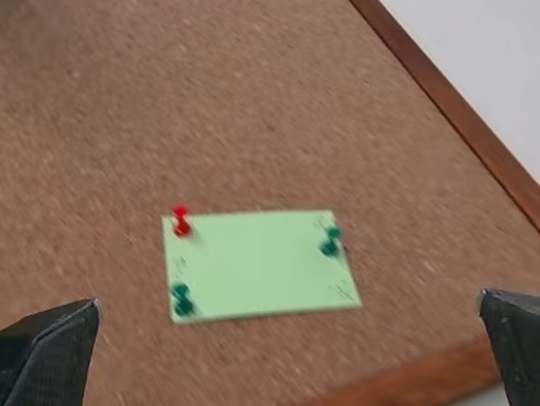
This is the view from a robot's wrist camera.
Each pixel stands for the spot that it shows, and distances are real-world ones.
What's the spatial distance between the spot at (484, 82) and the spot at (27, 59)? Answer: A straight line from the spot at (484, 82) to the spot at (27, 59) would be 10.3 inches long.
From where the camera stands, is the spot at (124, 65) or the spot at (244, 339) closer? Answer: Between the spot at (244, 339) and the spot at (124, 65), the nearer to the camera turns out to be the spot at (244, 339).
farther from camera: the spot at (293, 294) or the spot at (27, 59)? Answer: Of the spot at (293, 294) and the spot at (27, 59), the one farther from the camera is the spot at (27, 59).
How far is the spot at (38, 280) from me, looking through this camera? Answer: The spot at (38, 280) has a depth from the camera of 8.1 inches.
